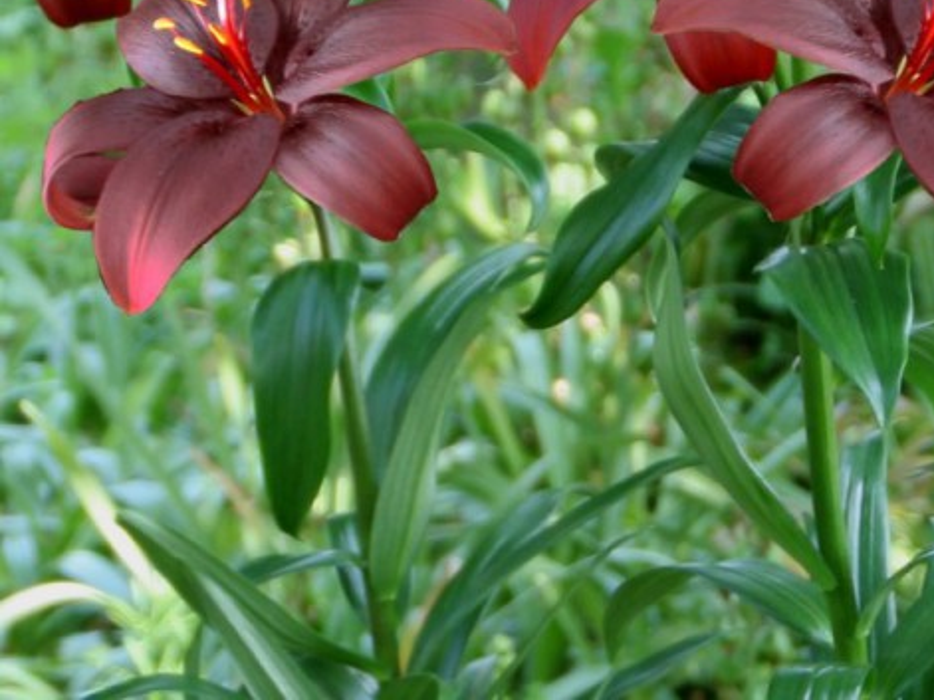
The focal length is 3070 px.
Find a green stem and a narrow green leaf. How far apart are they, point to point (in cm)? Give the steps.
Green stem: pixel (361, 470), depth ≈ 101.2 cm
Narrow green leaf: pixel (433, 407), depth ≈ 98.6 cm
Difference in the image plane ≈ 3.7 cm
Depth difference = 101.2 - 98.6 = 2.6 cm
Straight-line distance = √(difference in the image plane² + depth difference²) = √(3.7² + 2.6²) = 4.5 cm
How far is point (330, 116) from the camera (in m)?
0.878
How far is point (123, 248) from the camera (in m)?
0.847
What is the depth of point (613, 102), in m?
1.744
